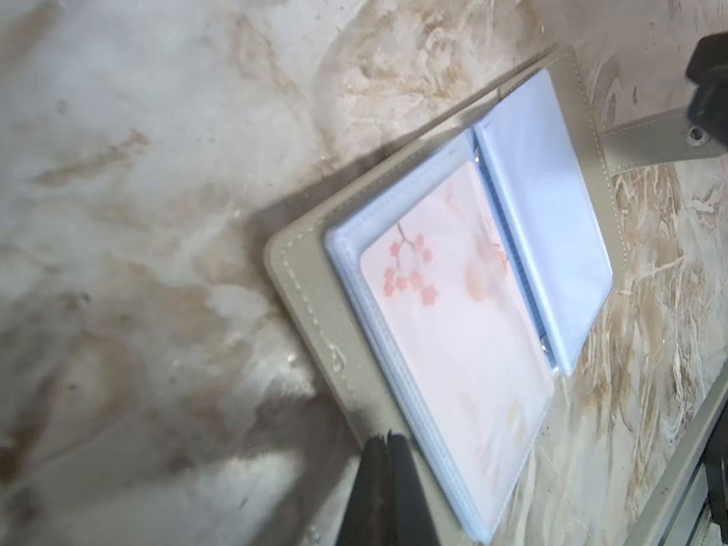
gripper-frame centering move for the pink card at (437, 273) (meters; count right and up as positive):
[0.015, 0.031]
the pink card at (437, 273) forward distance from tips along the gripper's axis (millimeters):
31
